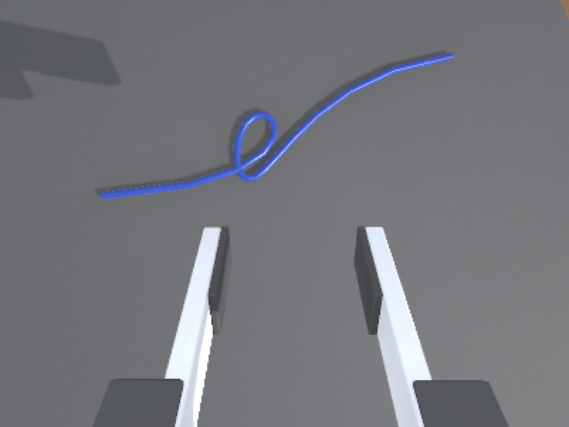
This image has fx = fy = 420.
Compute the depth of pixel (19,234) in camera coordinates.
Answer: 21.7 centimeters
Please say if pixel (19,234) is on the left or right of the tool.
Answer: Left
